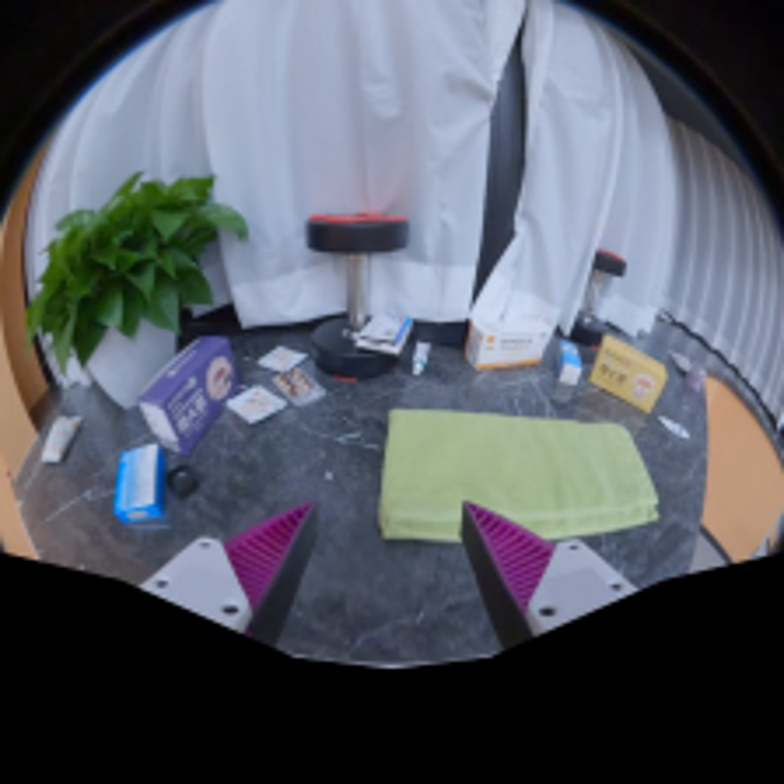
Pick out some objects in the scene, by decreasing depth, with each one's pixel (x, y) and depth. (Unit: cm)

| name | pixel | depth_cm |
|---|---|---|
| small white packet | [281, 358] | 55.8 |
| white and orange box | [488, 344] | 53.9 |
| blue and white box | [568, 365] | 53.5 |
| yellow box | [617, 369] | 50.2 |
| small white packet | [299, 386] | 49.6 |
| small white packet | [257, 404] | 44.9 |
| purple box | [187, 397] | 34.8 |
| green folded towel | [551, 477] | 33.1 |
| black round cap | [183, 481] | 30.6 |

